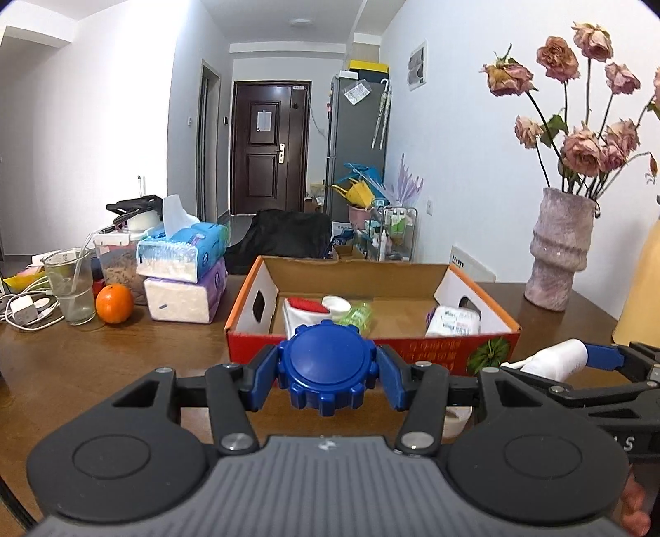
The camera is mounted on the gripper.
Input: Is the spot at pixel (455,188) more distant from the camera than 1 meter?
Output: Yes
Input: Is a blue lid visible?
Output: Yes
